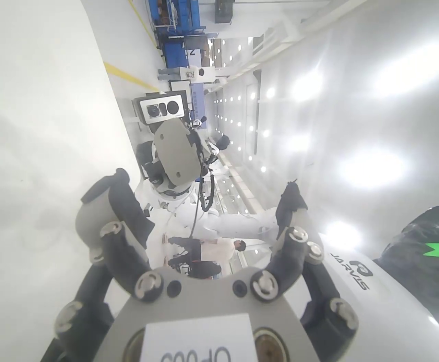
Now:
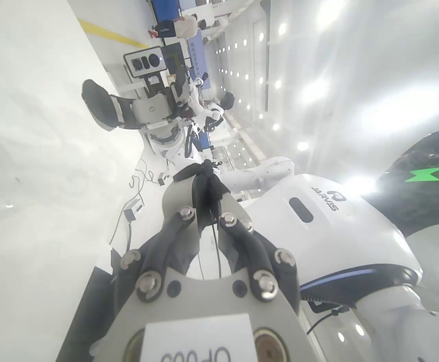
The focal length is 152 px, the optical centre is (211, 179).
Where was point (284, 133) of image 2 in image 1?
[271, 175]
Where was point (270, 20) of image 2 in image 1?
[260, 85]
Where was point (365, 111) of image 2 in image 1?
[342, 165]
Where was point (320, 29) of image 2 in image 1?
[302, 97]
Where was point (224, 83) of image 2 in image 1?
[218, 126]
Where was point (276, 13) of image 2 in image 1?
[266, 81]
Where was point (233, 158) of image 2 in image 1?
[222, 193]
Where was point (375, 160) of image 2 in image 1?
[355, 210]
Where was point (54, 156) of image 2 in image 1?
[37, 195]
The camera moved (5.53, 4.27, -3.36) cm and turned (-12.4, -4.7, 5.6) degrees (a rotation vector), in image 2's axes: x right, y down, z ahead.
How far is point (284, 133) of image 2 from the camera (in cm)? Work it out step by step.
Same point in image 1: (271, 175)
Lens distortion: small
Without the rotation = (271, 175) rotated by (12.4, 4.7, -5.6) degrees = (286, 134)
Shift in x = 286 − 284 = 2 px, too small to triangulate
Depth by eye ≈ 531.9 cm
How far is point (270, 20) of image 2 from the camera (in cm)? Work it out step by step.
Same point in image 1: (260, 85)
Lens distortion: small
Without the rotation = (260, 85) rotated by (12.4, 4.7, -5.6) degrees = (272, 21)
Shift in x = 272 − 270 = 2 px, too small to triangulate
Depth by eye ≈ 454.2 cm
